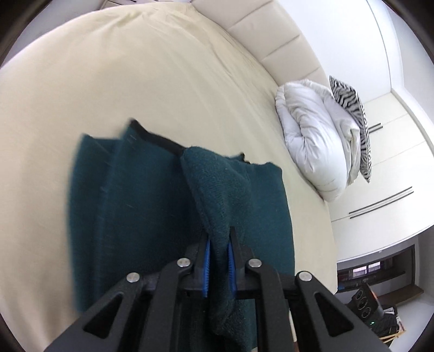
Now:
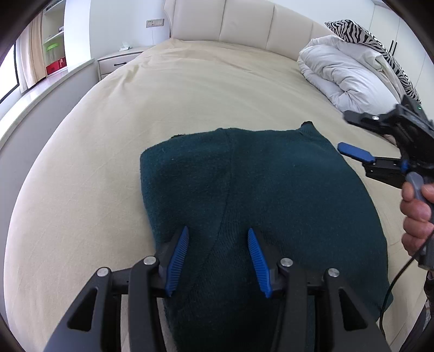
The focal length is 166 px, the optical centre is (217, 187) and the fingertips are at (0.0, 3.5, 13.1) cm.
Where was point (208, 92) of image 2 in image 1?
[179, 77]
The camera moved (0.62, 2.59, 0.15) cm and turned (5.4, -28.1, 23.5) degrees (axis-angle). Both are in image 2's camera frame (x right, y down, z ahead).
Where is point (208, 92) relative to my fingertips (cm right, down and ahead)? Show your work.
Match in image 1: (179, 77)
Lens distortion: too large to triangulate
Depth ≈ 27.7 cm
Right of the camera ≈ -1.6 cm
Down from the camera ≈ -17.9 cm
From the fingertips = (right, down, depth) − fingertips = (-1.6, -17.9, 27.7) − (0.0, 3.5, 13.1) = (-1.6, -21.4, 14.6) cm
Is that point where the fingertips would close? no
